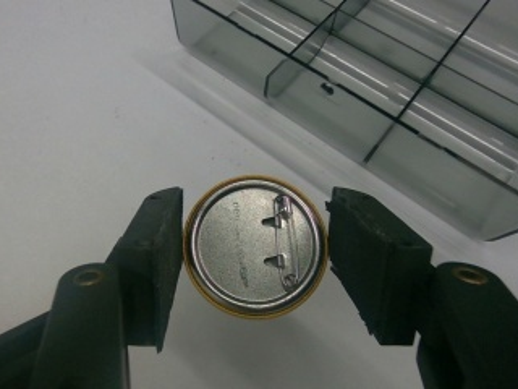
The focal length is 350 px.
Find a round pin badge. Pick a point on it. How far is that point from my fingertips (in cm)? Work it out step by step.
Where the fingertips would meet: pixel (252, 214), depth: about 11.2 cm
Round pin badge: pixel (254, 247), depth: about 9.5 cm
Ahead = object depth - fingertip depth = 9.5 - 11.2 = -1.7 cm
Right of the fingertips: about -0.1 cm
Down from the fingertips: about 0.8 cm
Distance = sqrt(ahead^2 + right^2 + down^2) = sqrt((-1.7)^2 + (-0.1)^2 + 0.8^2) = 1.9 cm
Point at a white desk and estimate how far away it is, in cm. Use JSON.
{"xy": [4, 122], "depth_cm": 18.5}
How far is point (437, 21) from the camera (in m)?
0.214
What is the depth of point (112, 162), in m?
0.176
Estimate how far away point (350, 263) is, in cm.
8.4
